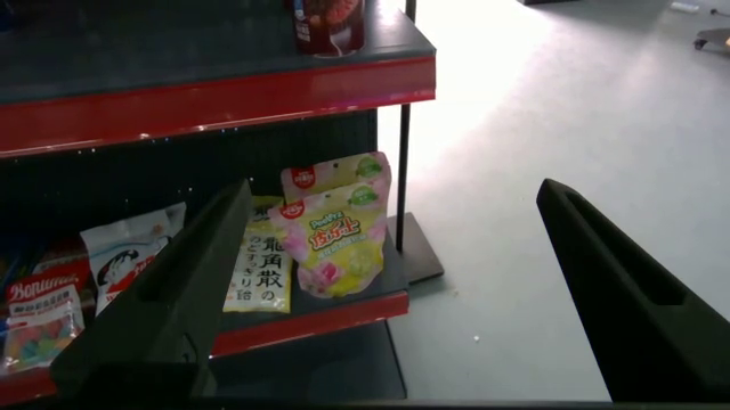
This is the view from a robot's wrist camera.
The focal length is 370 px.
Query: Give your best guess for how wide the yellow packet at pixel (331, 226) is. Answer in mm.
Result: 159 mm
Query: Let me know the depth of the yellow packet at pixel (331, 226). Answer in mm.
Result: 583 mm
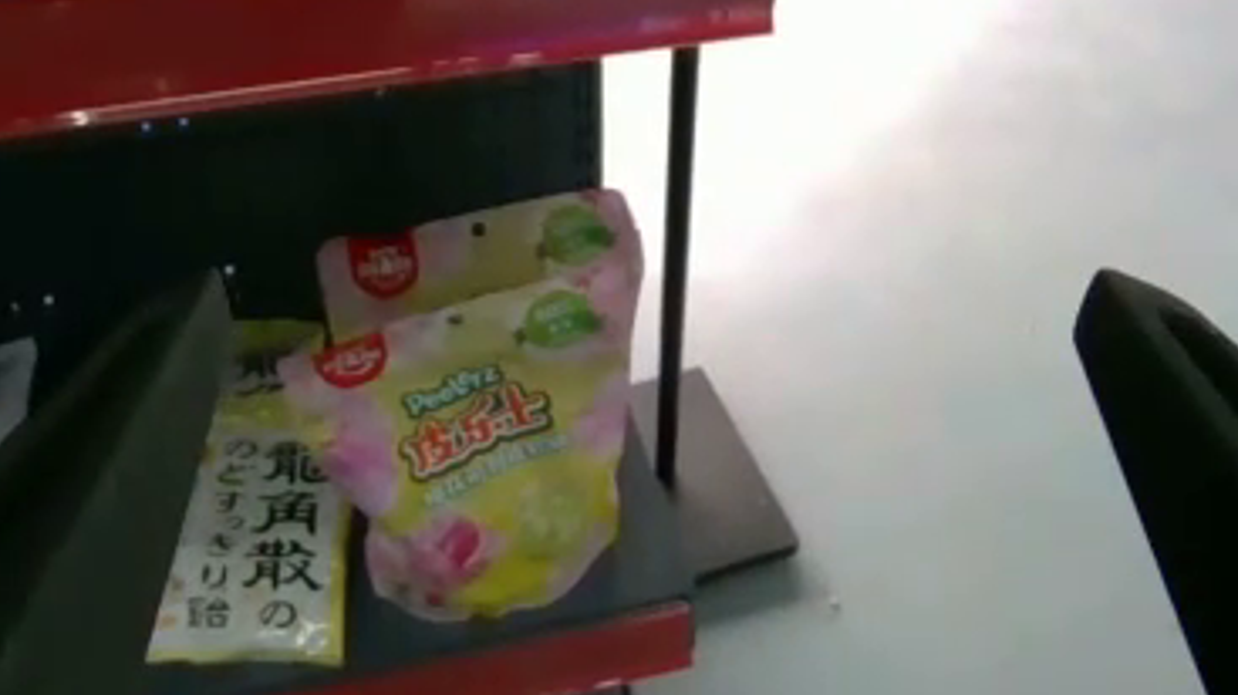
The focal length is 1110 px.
Query: Let me know the depth of the yellow packet at pixel (467, 403). Answer in mm.
Result: 583 mm
